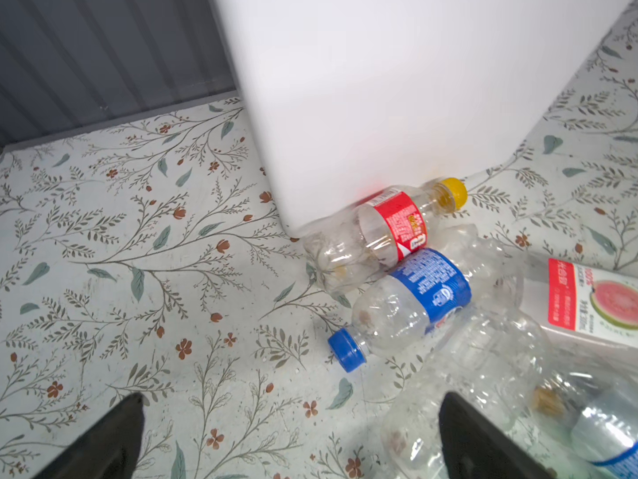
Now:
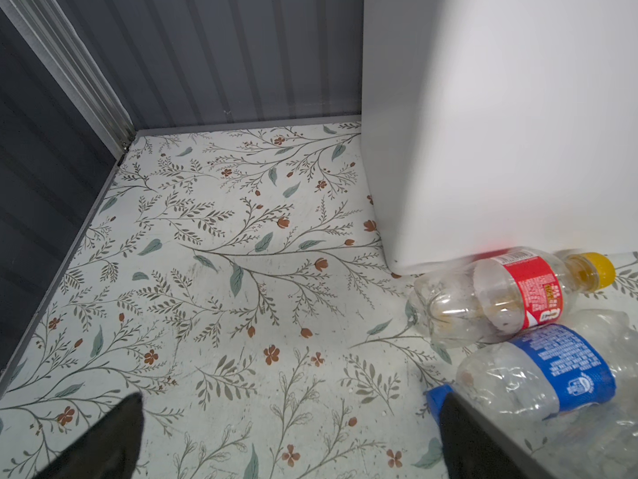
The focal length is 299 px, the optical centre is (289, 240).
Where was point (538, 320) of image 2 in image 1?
[410, 249]
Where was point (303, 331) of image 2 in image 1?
[212, 316]
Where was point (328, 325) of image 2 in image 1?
[236, 303]
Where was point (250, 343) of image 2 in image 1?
[160, 344]
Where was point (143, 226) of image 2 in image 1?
[24, 252]
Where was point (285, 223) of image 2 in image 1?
[182, 213]
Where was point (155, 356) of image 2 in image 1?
[60, 387]
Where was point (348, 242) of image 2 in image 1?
[246, 218]
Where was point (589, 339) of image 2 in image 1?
[447, 254]
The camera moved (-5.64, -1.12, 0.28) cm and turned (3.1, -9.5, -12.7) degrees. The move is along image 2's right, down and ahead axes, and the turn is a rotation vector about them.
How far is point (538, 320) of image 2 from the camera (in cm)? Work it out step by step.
Match in image 1: (410, 249)
Lens distortion: small
Without the rotation = (410, 249) rotated by (-3.1, 9.5, 12.7) degrees = (465, 301)
Parallax in x = 465 - 538 = -73 px
Pixels from centre = 465 - 289 = 176 px
Depth = (focal length * move right - pixels from centre * move ahead) / parallax = (299 * (-5.64) - 176 * 0.28) / (-73) = (-1686.36 - 49.28) / (-73) = -1735.64 / (-73) = 23.8 cm
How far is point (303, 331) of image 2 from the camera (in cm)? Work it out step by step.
Match in image 1: (212, 316)
Lens distortion: small
Without the rotation = (212, 316) rotated by (-3.1, 9.5, 12.7) degrees = (246, 317)
Parallax in x = 246 - 303 = -57 px
Pixels from centre = 246 - 289 = -43 px
Depth = (focal length * move right - pixels from centre * move ahead) / parallax = (299 * (-5.64) - (-43) * 0.28) / (-57) = (-1686.36 - (-12.04)) / (-57) = -1674.32 / (-57) = 29.4 cm
